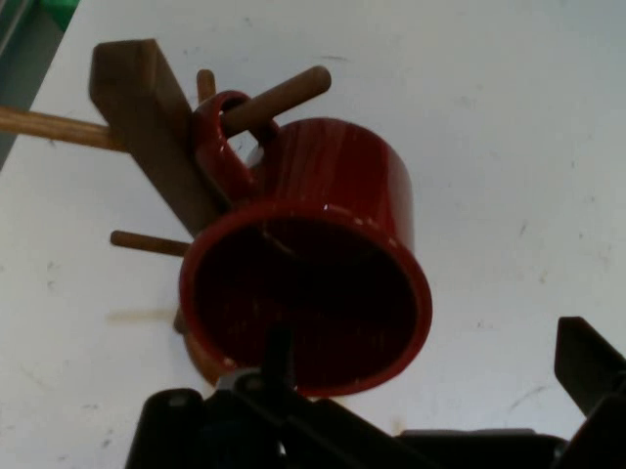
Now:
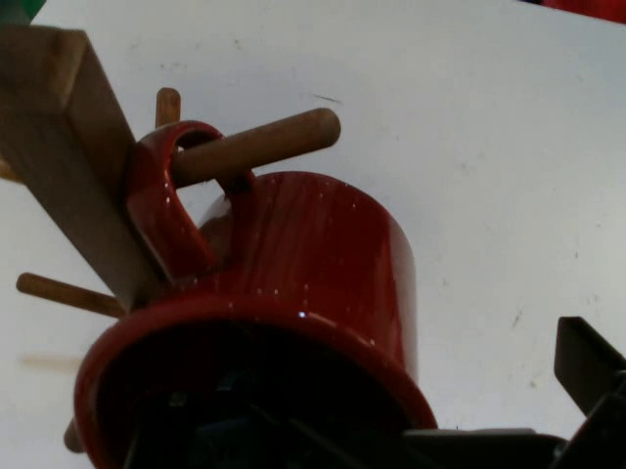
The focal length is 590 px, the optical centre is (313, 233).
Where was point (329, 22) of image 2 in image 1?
out of view
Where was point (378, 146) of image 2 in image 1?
[384, 94]
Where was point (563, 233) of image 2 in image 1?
[559, 147]
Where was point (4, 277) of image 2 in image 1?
[84, 250]
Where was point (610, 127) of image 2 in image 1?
[595, 46]
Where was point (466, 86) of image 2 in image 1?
[458, 27]
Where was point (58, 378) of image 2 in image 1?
[142, 325]
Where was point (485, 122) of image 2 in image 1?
[479, 58]
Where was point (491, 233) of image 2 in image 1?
[494, 156]
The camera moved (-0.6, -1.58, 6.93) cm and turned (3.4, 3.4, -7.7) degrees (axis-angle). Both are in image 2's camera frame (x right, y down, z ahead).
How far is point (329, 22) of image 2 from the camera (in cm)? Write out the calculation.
Match in image 1: out of view, so can't triangulate
Depth by eye ~ 56.5 cm
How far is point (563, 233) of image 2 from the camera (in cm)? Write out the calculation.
Match in image 1: (559, 147)
Lens distortion: small
Without the rotation = (559, 147) rotated by (-3.4, -3.4, 7.7) degrees = (524, 214)
Parallax in x = 524 - 563 = -39 px
Pixels from centre = 524 - 313 = 211 px
Depth = (focal length * move right - pixels from centre * move ahead) / parallax = (590 * (-0.6) - 211 * 6.93) / (-39) = (-354 - 1462.23) / (-39) = -1816.23 / (-39) = 46.6 cm
